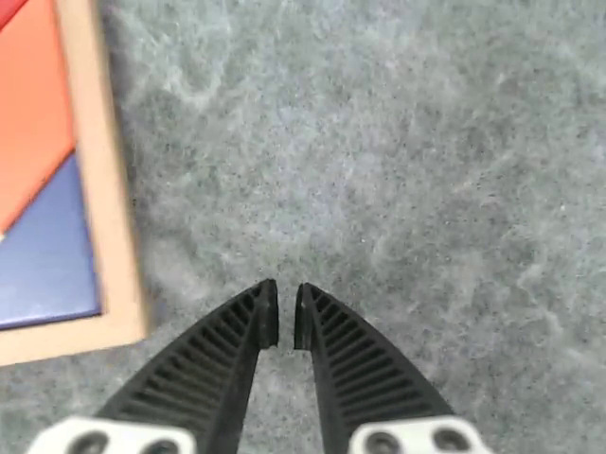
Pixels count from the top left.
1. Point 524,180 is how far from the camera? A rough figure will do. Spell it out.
Fifteen centimetres
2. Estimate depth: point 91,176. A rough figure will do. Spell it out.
Thirteen centimetres
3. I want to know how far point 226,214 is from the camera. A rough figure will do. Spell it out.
Fourteen centimetres
